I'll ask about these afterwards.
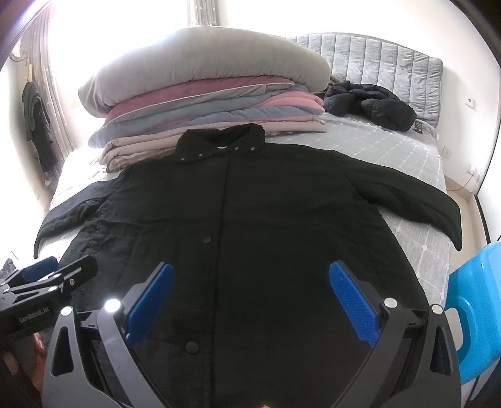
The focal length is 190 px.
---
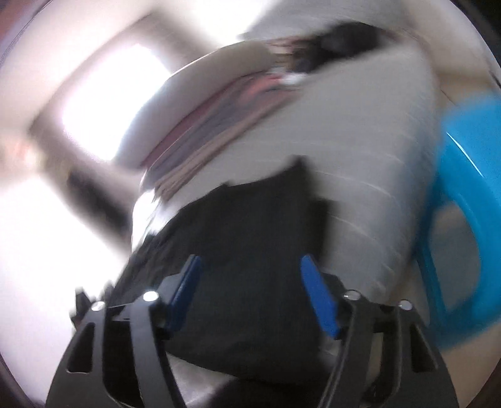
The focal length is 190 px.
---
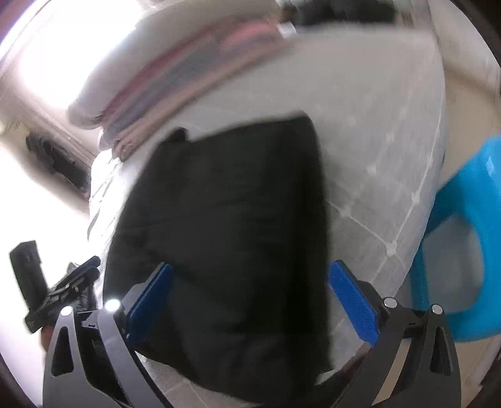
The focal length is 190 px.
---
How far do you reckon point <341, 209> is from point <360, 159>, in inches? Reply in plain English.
Around 3.3in.

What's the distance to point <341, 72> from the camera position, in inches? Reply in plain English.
Point <341, 72> sits about 13.7in away.

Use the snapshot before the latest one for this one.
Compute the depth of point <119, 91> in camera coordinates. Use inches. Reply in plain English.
68.2in from the camera.

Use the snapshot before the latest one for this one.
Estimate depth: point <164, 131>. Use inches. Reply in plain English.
It's 29.2in away.

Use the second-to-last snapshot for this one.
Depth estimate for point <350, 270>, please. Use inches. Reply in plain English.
8.4in or so.

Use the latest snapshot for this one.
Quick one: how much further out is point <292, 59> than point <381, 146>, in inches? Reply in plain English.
9.7in behind.

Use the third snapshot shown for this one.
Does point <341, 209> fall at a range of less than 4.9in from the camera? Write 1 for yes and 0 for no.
0

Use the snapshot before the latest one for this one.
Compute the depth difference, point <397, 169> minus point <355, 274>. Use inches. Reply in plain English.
Approximately 1.5in.

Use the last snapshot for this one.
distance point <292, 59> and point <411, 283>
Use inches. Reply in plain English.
25.5in or so.

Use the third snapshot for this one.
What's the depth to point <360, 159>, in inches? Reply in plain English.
It's roughly 9.3in from the lens.

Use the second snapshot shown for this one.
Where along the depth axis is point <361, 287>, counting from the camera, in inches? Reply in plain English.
Its depth is about 7.6in.

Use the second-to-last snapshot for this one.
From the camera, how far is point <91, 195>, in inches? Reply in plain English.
Around 69.6in.

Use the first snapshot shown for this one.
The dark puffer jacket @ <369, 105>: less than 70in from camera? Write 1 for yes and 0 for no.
1

